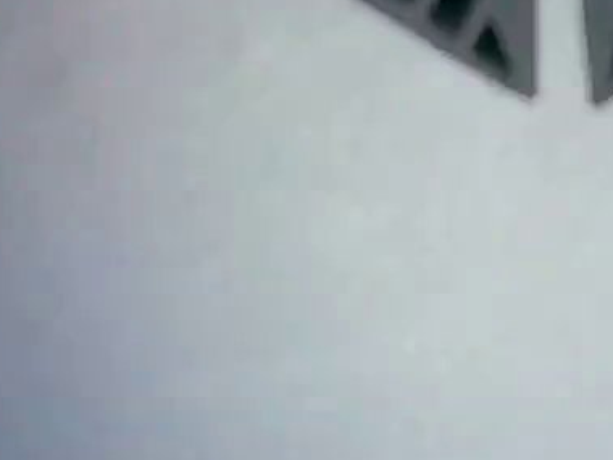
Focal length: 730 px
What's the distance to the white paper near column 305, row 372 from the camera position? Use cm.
Around 17.5 centimeters.
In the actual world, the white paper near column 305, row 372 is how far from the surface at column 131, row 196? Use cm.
Around 6.6 centimeters.
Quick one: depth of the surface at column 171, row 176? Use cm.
Around 19.8 centimeters.
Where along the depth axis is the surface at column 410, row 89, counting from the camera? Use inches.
Around 8.4 inches.
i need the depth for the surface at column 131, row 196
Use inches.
Around 7.7 inches.
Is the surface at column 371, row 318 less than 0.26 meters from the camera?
Yes.
